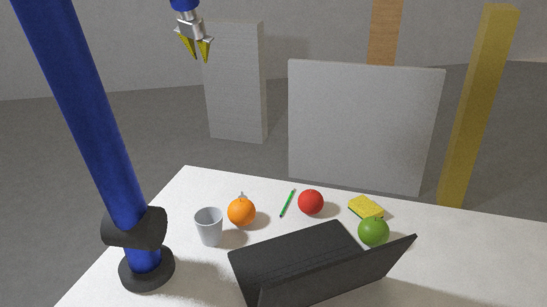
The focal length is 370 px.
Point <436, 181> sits 2.538 metres from the camera.
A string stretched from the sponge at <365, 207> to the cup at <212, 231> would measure 0.426 metres.
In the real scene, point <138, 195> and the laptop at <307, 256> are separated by 0.424 metres, point to point.
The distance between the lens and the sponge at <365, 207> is 1.035 metres.
